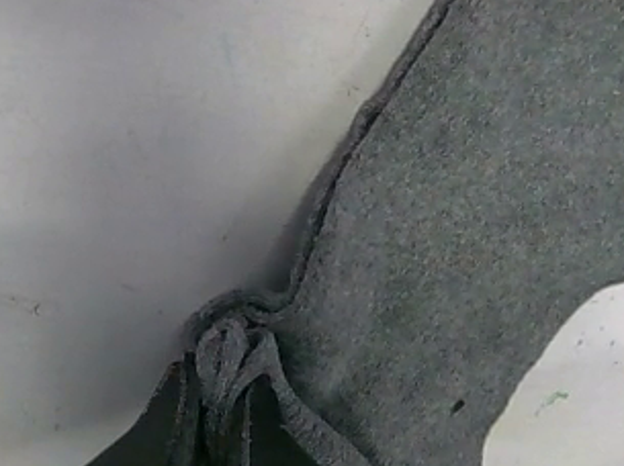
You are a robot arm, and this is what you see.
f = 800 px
<question>Which is farther away in this picture, the surface at x=168, y=274 or the surface at x=520, y=303?</question>
<answer>surface at x=520, y=303</answer>
<question>Along the viewing direction, how far away is the plain grey sock at x=590, y=142, in inches?</question>
<answer>6.7</answer>
<question>Guess how far the surface at x=594, y=99 is from the lens. Measure in inches.</question>
<answer>6.5</answer>
<question>I'd like to know the distance between the plain grey sock at x=590, y=142 and the surface at x=168, y=274. Measure in inches.</question>
<answer>3.6</answer>
<question>How far away from the viewer does the surface at x=537, y=182 sit, in inches?</question>
<answer>6.6</answer>
